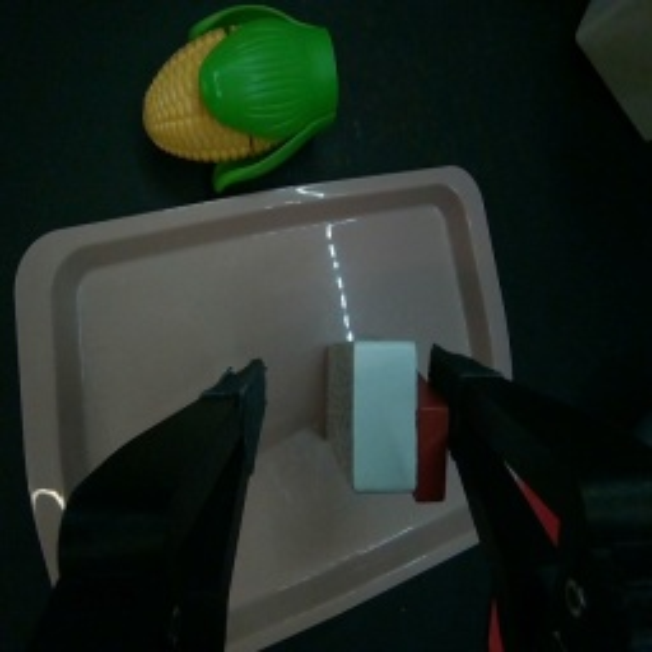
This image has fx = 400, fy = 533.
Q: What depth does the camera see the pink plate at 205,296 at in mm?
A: 212 mm
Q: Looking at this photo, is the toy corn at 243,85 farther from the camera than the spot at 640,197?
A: no
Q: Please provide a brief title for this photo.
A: Gripper Above a Tray
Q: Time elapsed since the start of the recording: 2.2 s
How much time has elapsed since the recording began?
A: 2.2 s
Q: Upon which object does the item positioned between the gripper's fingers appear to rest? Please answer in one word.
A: Tray
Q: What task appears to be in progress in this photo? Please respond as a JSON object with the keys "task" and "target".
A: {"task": "grasping or releasing an object", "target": "white and red block"}
